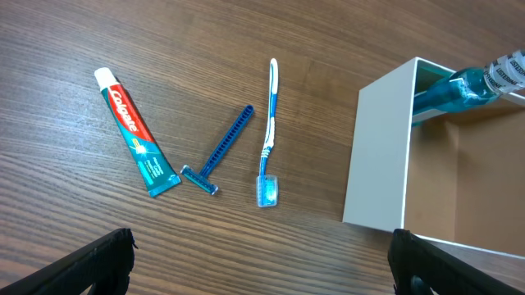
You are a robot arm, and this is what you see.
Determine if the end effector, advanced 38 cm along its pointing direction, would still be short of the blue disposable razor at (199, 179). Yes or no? No
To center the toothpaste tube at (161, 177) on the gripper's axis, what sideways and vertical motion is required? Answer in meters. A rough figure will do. Left 0.11 m / down 0.08 m
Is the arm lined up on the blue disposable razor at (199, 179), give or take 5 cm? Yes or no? No
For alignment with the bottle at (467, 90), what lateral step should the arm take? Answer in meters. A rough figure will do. Right 0.19 m
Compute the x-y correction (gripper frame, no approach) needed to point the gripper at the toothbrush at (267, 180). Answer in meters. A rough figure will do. Right 0.01 m / down 0.10 m
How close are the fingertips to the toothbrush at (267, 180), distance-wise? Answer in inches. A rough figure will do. 9 in
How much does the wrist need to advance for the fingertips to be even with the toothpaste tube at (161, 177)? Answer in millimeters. 171 mm
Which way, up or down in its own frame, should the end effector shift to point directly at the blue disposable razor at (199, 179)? Down
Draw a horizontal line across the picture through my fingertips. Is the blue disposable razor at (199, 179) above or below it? Above
